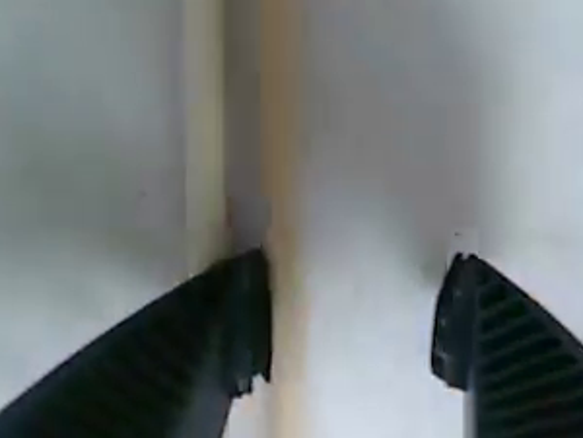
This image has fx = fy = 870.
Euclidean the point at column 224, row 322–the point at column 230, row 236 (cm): 2
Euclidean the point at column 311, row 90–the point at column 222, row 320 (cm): 4
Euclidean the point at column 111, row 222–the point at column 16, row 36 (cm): 3
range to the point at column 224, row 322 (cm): 12
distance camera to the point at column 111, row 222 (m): 0.14
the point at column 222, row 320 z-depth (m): 0.12
